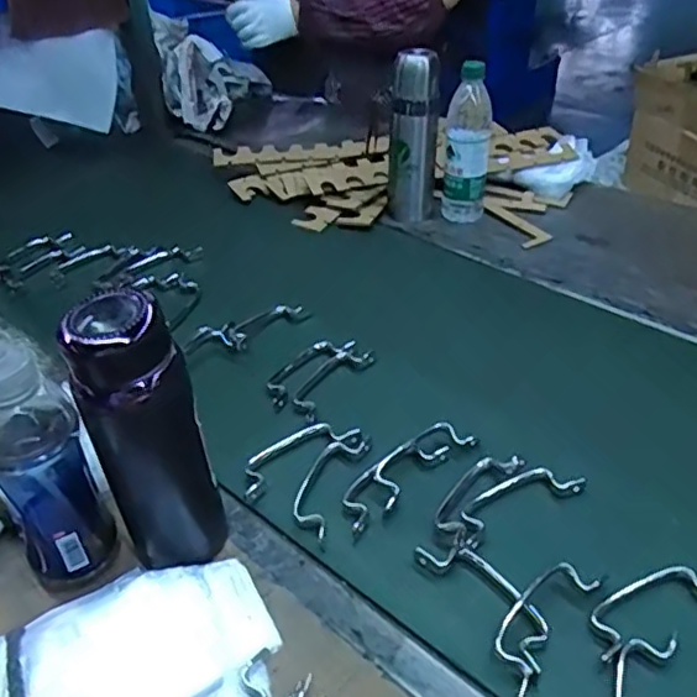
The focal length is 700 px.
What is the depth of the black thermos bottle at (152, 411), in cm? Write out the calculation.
Edge pixels: (100, 293), (191, 565)
Real size ≈ 21.0 cm
Size in the image = √((191 − 100)² + (565 − 293)²) = 287 px
Distance from the camera = focal length × real size / size in the image = 700 × 21.0 / 287 = 51.2 cm
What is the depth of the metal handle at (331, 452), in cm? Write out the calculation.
Edge pixels: (355, 428), (305, 530)
Real size ≈ 10.2 cm
Size in the image = √((355 − 305)² + (530 − 428)²) = 114 px
Distance from the camera = focal length × real size / size in the image = 700 × 10.2 / 114 = 62.6 cm
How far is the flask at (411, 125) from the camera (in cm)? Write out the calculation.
Edge pixels: (417, 47), (409, 223)
Real size ≈ 25.5 cm
Size in the image = √((417 − 409)² + (223 − 47)²) = 176 px
Distance from the camera = focal length × real size / size in the image = 700 × 25.5 / 176 = 101.4 cm
